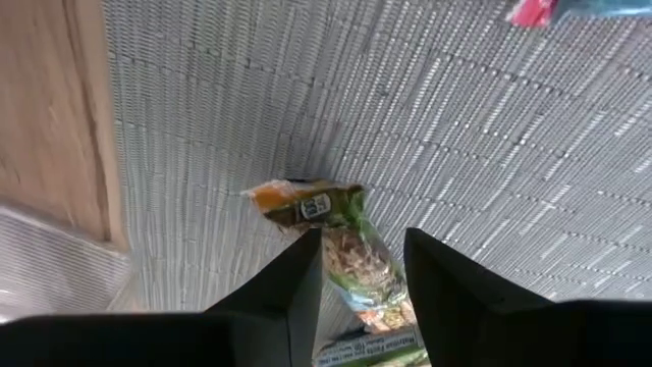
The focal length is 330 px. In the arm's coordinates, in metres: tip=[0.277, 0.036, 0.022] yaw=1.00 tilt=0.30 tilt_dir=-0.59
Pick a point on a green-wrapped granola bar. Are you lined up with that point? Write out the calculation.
Green-wrapped granola bar: at (351, 256)
Spot straight below the gripper: (358, 206)
Gap right in the picture ~ -0.001 m
Gap up in the picture ~ -0.019 m
Picture right, in the arm's axes = (cos(yaw), sin(yaw)) = (cos(1.00), sin(1.00)) = (0.540, 0.841)
Picture up, in the arm's axes = (-sin(yaw), cos(yaw)) = (-0.841, 0.540)
Move = gap right * picture right + gap up * picture up = -0.001 * (0.540, 0.841) + (-0.019) * (-0.841, 0.540) = (0.015, -0.011) m
New position = tip + move = (0.277, 0.036) + (0.015, -0.011) = (0.292, 0.025) m
Distance to move = sqrt(0.015**2 + (-0.011)**2) = 0.019 m
Lined up (within 0.02 m)? 0.019 < 0.02, so yes
